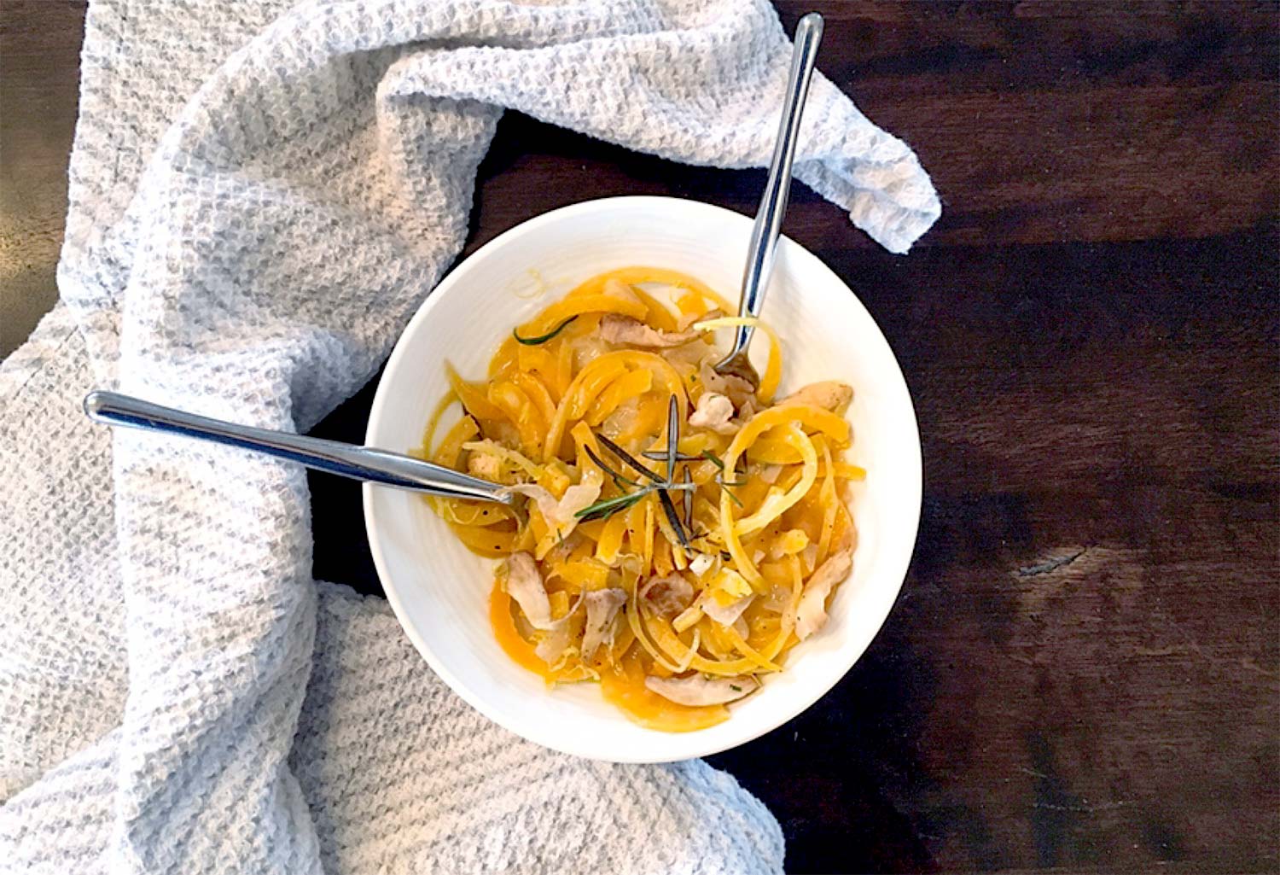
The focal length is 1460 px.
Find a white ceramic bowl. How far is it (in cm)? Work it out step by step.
Pixel: (811, 355)
Endpoints: (415, 644), (852, 232)
Apparent size = √((852 - 415)² + (644 - 232)²) = 601 px
Physical size ≈ 20.7 cm
Distance = focal length × physical size / apparent size = 1460 × 20.7 / 601 = 50.3 cm
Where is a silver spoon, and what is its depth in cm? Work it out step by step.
Pixel: (296, 450)
Endpoints: (84, 399), (511, 496)
Apparent size = √((511 - 84)² + (496 - 399)²) = 438 px
Physical size ≈ 14.0 cm
Distance = focal length × physical size / apparent size = 1460 × 14.0 / 438 = 46.7 cm
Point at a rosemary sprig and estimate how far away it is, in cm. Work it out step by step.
Pixel: (652, 475)
Endpoints: (583, 521), (678, 455)
Apparent size = √((678 - 583)² + (521 - 455)²) = 116 px
Physical size ≈ 3.9 cm
Distance = focal length × physical size / apparent size = 1460 × 3.9 / 116 = 49.1 cm
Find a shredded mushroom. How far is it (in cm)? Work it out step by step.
Pixel: (701, 690)
Endpoints: (644, 685), (755, 688)
Apparent size = √((755 - 644)² + (688 - 685)²) = 111 px
Physical size ≈ 3.9 cm
Distance = focal length × physical size / apparent size = 1460 × 3.9 / 111 = 51.3 cm
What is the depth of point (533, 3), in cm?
53.8
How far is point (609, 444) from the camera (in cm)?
49.9
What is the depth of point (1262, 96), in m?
0.57
